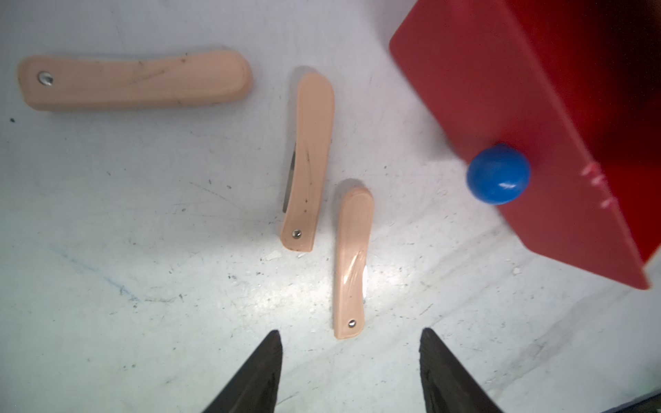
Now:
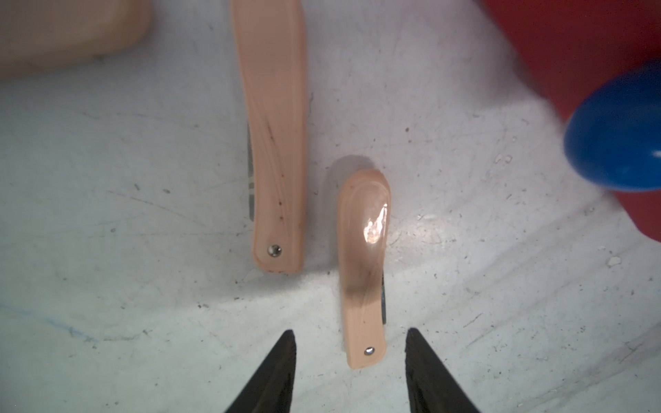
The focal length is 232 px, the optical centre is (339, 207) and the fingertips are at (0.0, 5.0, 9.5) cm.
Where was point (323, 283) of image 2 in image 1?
[322, 267]
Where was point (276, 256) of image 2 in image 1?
[297, 238]
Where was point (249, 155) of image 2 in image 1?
[291, 169]
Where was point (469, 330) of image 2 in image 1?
[424, 318]
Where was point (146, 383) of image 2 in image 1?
[165, 347]
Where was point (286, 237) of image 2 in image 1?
[306, 225]
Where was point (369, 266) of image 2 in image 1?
[358, 252]
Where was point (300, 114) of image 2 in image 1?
[326, 149]
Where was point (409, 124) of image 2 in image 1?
[386, 164]
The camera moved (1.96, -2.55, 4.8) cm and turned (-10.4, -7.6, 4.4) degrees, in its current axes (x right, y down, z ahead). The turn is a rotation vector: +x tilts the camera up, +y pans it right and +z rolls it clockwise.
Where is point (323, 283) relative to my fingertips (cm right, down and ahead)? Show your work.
Match in image 1: (322, 267)
Lens distortion: small
With the camera's turn undone = (322, 267) rotated by (10.4, 7.6, -4.4) degrees = (356, 224)
Parallax in y = 224 - 283 = -59 px
Pixels from centre = 224 - 207 = 17 px
Depth = (focal length * move down - pixels from centre * move ahead) / parallax = (232 * (-2.55) - 17 * 4.8) / (-59) = (-591.6 - 81.6) / (-59) = -673.2 / (-59) = 11.4 cm
Right of the camera ~ -0.8 cm
Down from the camera ~ 3.5 cm
Offset = (right, down, depth) - fingertips = (-0.8, 3.5, 11.4) - (0.0, 5.0, 9.5) = (-0.8, -1.5, 1.9) cm
Would closing now pinch that exact spot? no
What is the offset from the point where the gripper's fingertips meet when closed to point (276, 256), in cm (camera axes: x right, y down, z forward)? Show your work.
Match in image 1: (297, 238)
Lens distortion: small
With the camera's turn undone = (297, 238) rotated by (10.4, 7.6, -4.4) degrees = (329, 197)
Parallax in y = 197 - 256 = -59 px
Pixels from centre = 197 - 207 = -10 px
Depth = (focal length * move down - pixels from centre * move ahead) / parallax = (232 * (-2.55) - (-10) * 4.8) / (-59) = (-591.6 - (-48)) / (-59) = -543.6 / (-59) = 9.2 cm
Right of the camera = (x - centre x) * depth / focal length = (276 - 339) * 9.2 / 232 = -2.5 cm
Down from the camera = (y - centre y) * depth / focal length = (256 - 207) * 9.2 / 232 = 1.9 cm
Offset = (right, down, depth) - fingertips = (-2.5, 1.9, 9.2) - (0.0, 5.0, 9.5) = (-2.5, -3.1, -0.3) cm
Would closing now pinch that exact spot? no
